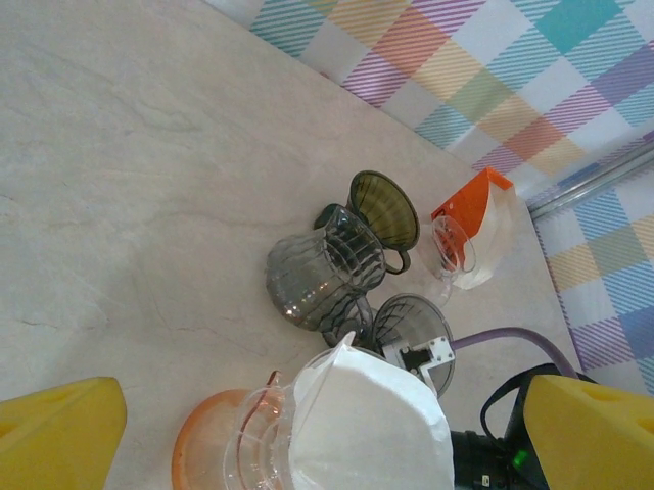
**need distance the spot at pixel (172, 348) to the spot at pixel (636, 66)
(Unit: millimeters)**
831

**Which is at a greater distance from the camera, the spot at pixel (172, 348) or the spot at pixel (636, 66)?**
spot at pixel (636, 66)

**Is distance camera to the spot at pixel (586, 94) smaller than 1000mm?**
yes

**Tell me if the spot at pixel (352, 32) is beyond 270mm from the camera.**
yes

